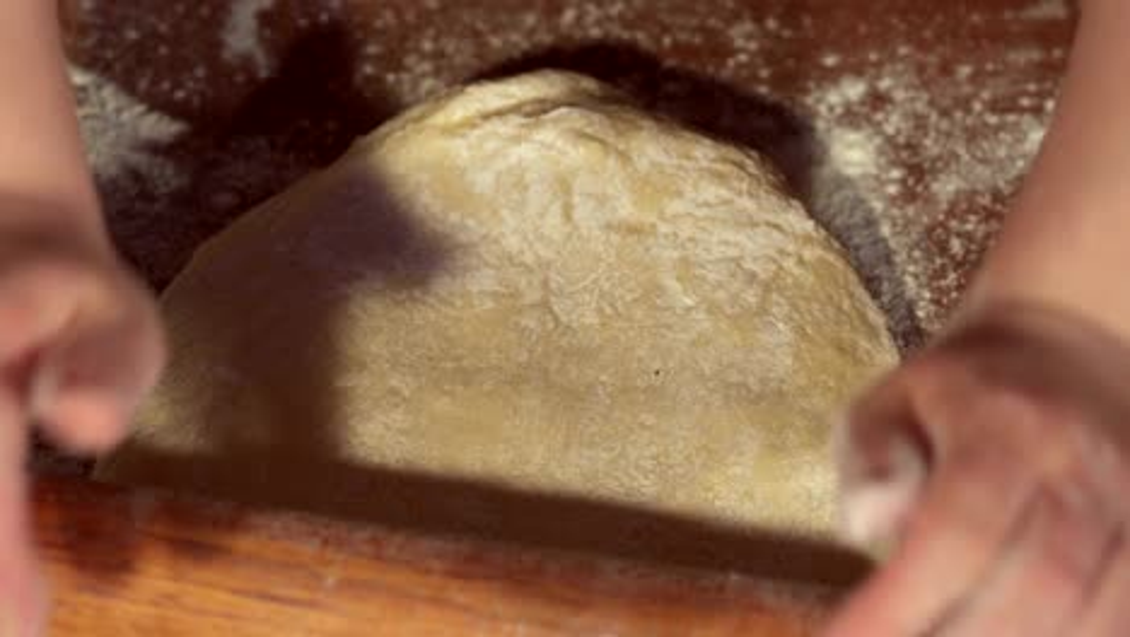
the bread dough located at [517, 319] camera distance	95.1 cm
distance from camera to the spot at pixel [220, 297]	97.3 cm
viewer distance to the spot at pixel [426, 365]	94.0 cm
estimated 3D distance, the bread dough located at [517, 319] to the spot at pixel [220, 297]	11.5 cm
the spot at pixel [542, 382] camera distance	93.7 cm
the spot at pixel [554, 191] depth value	98.1 cm
